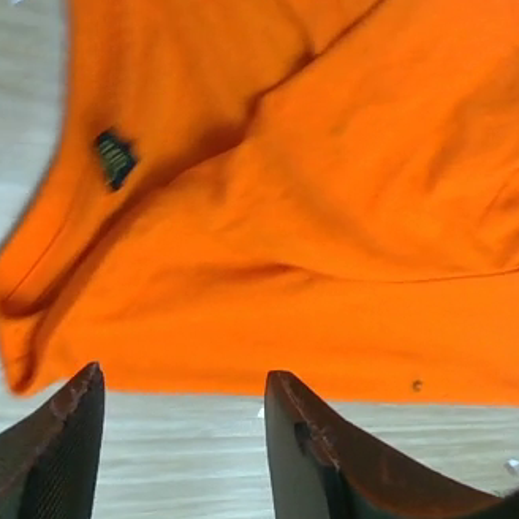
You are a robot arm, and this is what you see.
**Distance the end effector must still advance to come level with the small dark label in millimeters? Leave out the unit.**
85

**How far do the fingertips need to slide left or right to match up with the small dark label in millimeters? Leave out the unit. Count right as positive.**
-25

